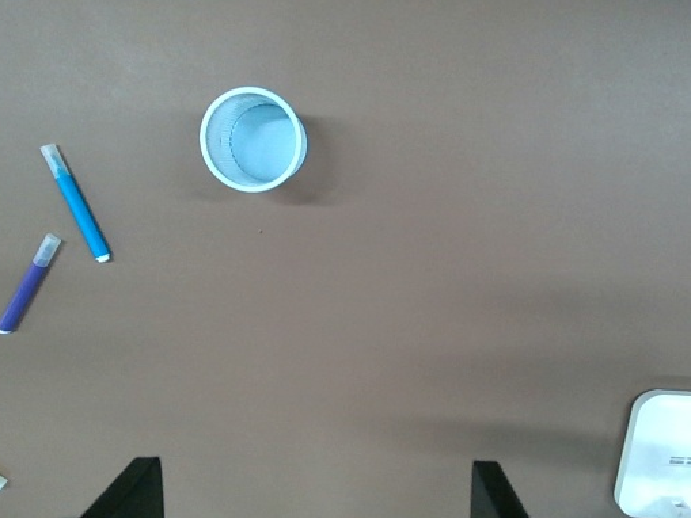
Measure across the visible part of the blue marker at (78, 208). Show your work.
Real size ~ 13.4 cm
Endpoints: (47, 146), (105, 261)
Apparent size = sqrt((105 - 47)**2 + (261 - 146)**2) = 129 px
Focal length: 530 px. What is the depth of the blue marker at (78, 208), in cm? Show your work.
Depth = focal length * real size / apparent size = 530 * 13.4 / 129 = 55.1 cm
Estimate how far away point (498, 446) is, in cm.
64.0
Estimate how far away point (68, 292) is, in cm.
59.4
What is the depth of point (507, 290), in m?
0.594
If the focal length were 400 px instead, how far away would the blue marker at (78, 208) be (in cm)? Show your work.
Depth = focal length * real size / apparent size = 400 * 13.4 / 129 = 41.6 cm
